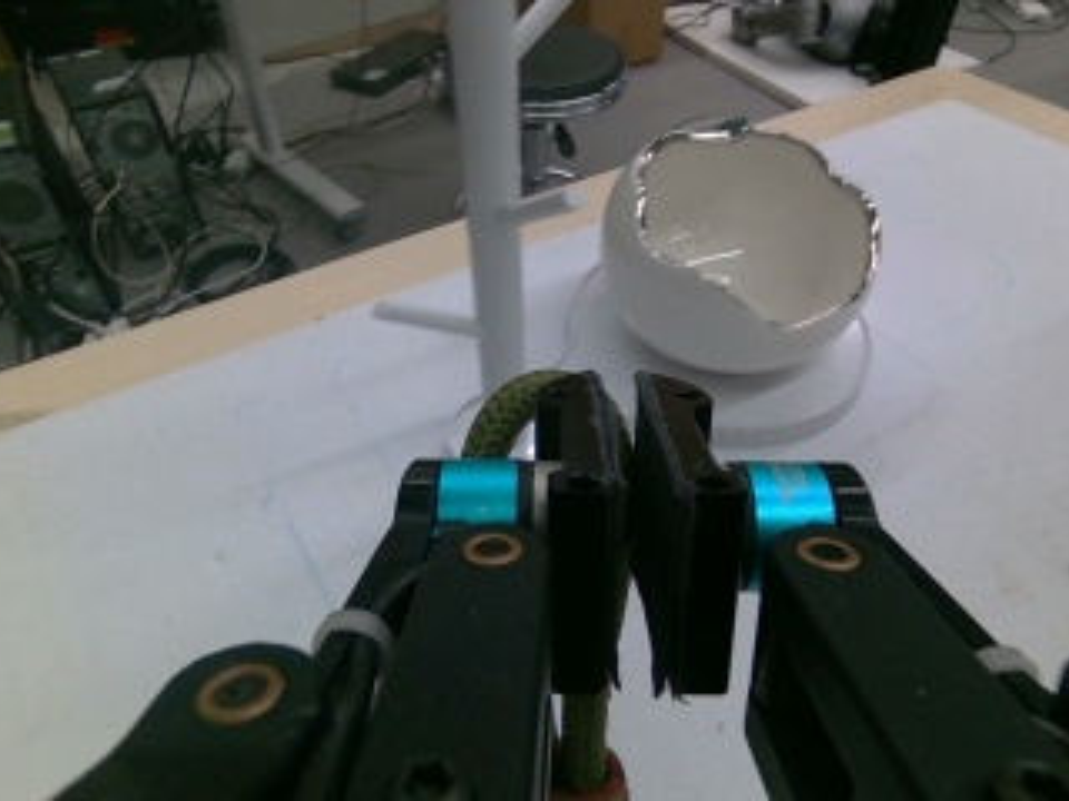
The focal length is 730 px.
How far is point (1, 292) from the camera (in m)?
1.303
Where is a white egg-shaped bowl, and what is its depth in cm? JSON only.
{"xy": [743, 235], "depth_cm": 39.6}
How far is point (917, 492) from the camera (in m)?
0.343
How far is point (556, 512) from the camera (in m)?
0.081
